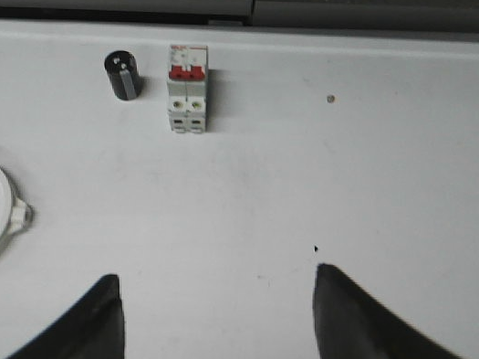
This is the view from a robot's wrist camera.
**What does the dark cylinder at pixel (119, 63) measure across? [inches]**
~1.1 in

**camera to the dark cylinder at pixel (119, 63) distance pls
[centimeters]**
~43.0 cm

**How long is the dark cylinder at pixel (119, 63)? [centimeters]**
~4.9 cm

